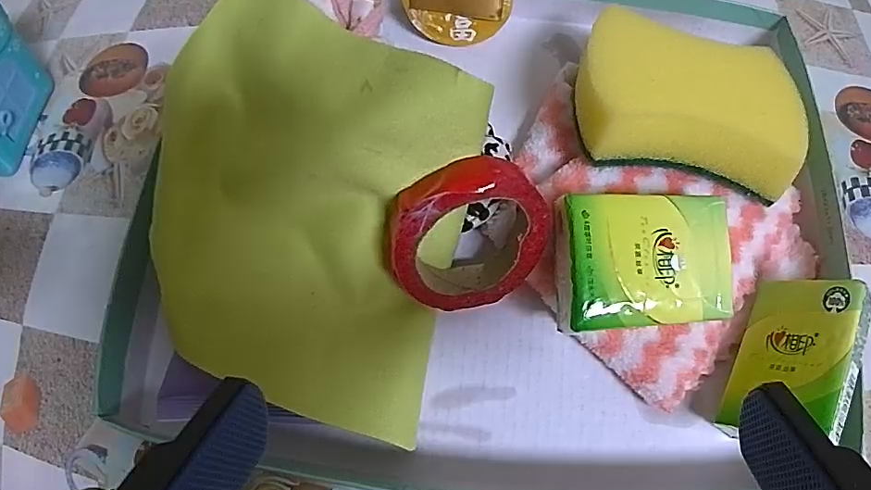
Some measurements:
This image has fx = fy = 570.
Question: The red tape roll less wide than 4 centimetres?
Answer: No

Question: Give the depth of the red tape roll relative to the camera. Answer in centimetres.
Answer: 18.2 centimetres from the camera.

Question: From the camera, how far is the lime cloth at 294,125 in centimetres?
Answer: 18.8 centimetres or so.

